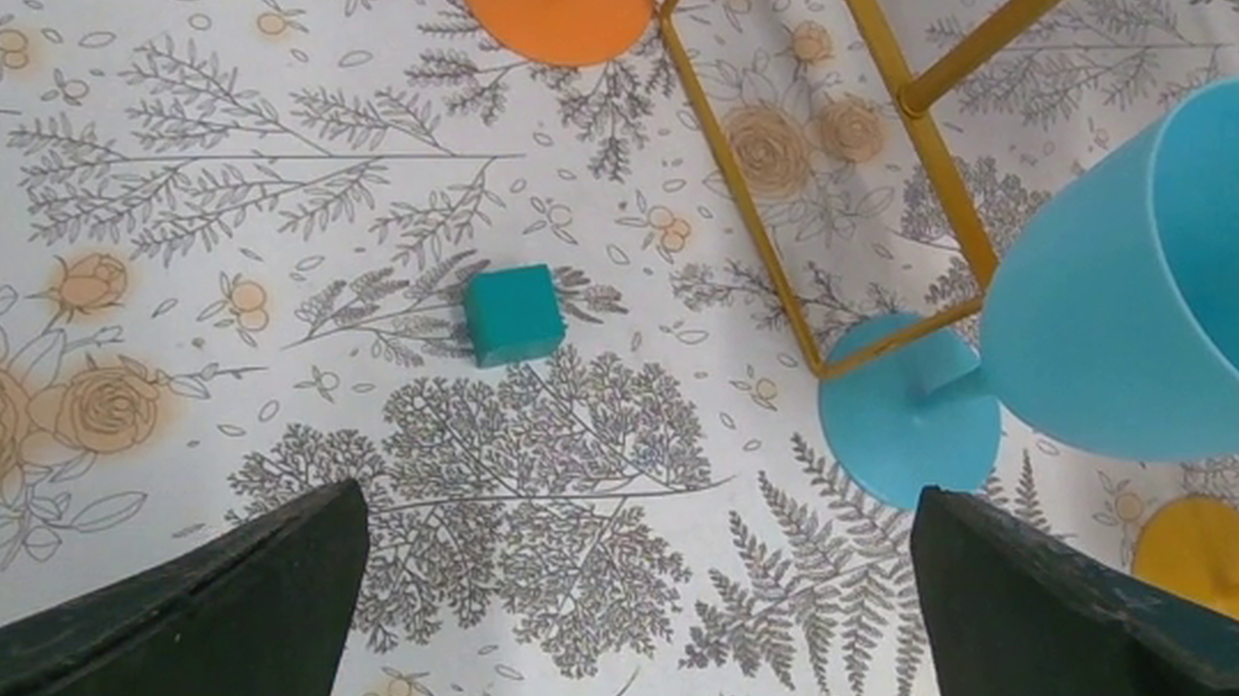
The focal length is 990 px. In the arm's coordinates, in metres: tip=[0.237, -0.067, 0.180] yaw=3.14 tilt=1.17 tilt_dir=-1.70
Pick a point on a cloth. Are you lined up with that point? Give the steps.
Cloth: pixel (635, 520)
Where the gripper would land if lowered straight down: (485, 594)
Offset right in the image: about 0.048 m
Offset up in the image: about 0.025 m
Image right, in the arm's axes = (cos(yaw), sin(yaw)) = (cos(3.14), sin(3.14)) = (-1.000, 0.002)
Image up, in the arm's axes = (-sin(yaw), cos(yaw)) = (-0.002, -1.000)
Move = offset right * image right + offset up * image up = 0.048 * (-1.000, 0.002) + 0.025 * (-0.002, -1.000) = (-0.048, -0.025) m
New position = tip + move = (0.237, -0.067) + (-0.048, -0.025) = (0.189, -0.092) m
Distance to move = sqrt((-0.048)^2 + (-0.025)^2) = 0.054 m
Lined up (within 0.02 m)? 0.054 >= 0.02, so no
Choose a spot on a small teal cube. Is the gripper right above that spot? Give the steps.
Small teal cube: pixel (511, 311)
Where the gripper would land if lowered straight down: (485, 594)
Offset right in the image: about 0.001 m
Offset up in the image: about 0.085 m
Image right, in the arm's axes = (cos(yaw), sin(yaw)) = (cos(3.14), sin(3.14)) = (-1.000, 0.002)
Image up, in the arm's axes = (-sin(yaw), cos(yaw)) = (-0.002, -1.000)
Move = offset right * image right + offset up * image up = 0.001 * (-1.000, 0.002) + 0.085 * (-0.002, -1.000) = (-0.001, -0.085) m
New position = tip + move = (0.237, -0.067) + (-0.001, -0.085) = (0.236, -0.152) m
Distance to move = sqrt((-0.001)^2 + (-0.085)^2) = 0.085 m
Lined up (within 0.02 m)? 0.085 >= 0.02, so no
